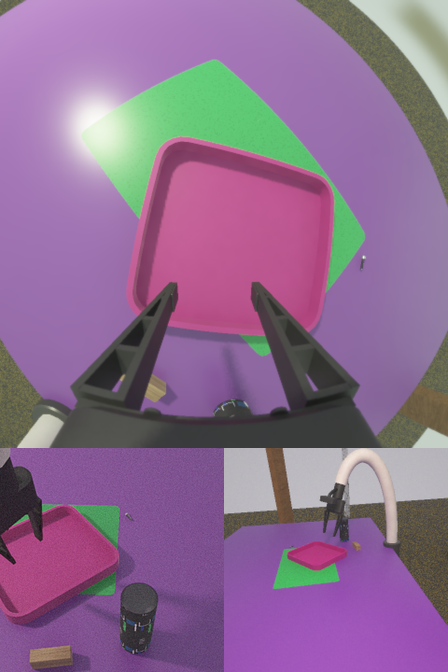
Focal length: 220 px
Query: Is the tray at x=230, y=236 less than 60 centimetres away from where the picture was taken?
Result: Yes
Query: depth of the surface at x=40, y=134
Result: I'd say 23.2 centimetres.
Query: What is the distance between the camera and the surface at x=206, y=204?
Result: Looks like 27.1 centimetres.
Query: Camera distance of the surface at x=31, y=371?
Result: I'd estimate 18.2 centimetres.
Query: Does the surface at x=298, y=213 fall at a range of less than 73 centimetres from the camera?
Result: Yes
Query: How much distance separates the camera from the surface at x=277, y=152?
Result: About 30.9 centimetres from the camera.
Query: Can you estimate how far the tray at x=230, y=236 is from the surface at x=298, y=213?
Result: ~10.4 centimetres
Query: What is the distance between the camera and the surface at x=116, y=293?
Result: I'd estimate 23.6 centimetres.
